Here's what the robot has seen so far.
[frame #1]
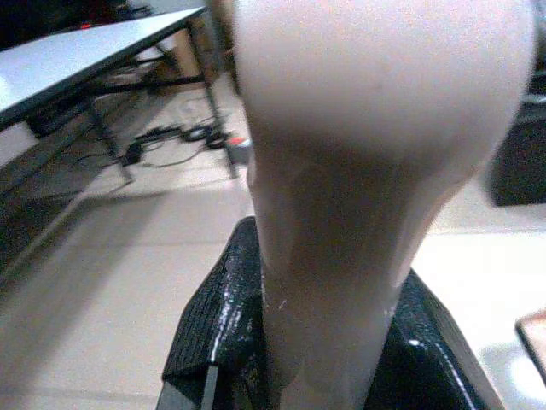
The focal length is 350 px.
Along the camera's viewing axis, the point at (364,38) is 53 millimeters out.
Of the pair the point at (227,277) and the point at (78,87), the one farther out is the point at (78,87).
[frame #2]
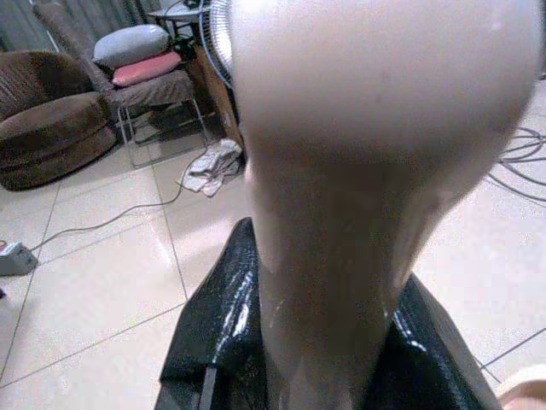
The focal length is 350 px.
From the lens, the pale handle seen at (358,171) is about 56 millimeters away.
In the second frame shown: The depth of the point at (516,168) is 1129 millimeters.
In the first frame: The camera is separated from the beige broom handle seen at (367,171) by 56 millimeters.
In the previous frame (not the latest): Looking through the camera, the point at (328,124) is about 55 millimeters away.
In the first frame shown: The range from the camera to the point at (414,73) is 54 millimeters.
